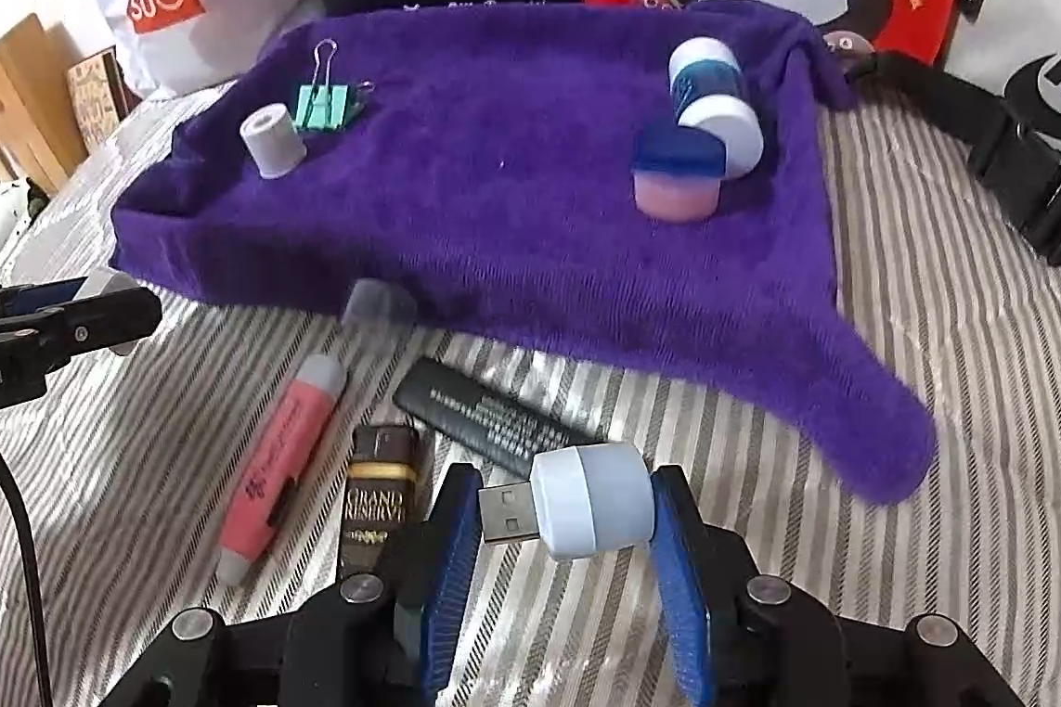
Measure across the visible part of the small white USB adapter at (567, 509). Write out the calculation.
Physical span ≈ 2.3 cm
Edge pixels: (559, 450), (574, 558)
Span in the image = √((574 - 559)² + (558 - 450)²) = 109 px
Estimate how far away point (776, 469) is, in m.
0.162
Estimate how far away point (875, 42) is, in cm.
27.1
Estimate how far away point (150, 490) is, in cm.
17.6
